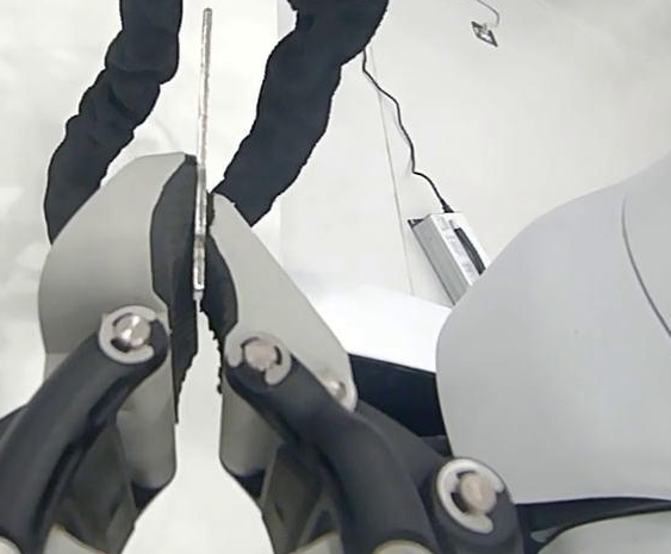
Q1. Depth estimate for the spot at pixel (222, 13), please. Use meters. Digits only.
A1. 0.530

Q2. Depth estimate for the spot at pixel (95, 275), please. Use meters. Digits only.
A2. 0.097

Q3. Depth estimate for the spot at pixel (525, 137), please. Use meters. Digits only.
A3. 2.277

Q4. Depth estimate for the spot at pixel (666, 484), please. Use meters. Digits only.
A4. 0.336

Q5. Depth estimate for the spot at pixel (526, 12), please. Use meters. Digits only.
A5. 3.051

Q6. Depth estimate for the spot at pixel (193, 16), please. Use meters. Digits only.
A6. 0.502

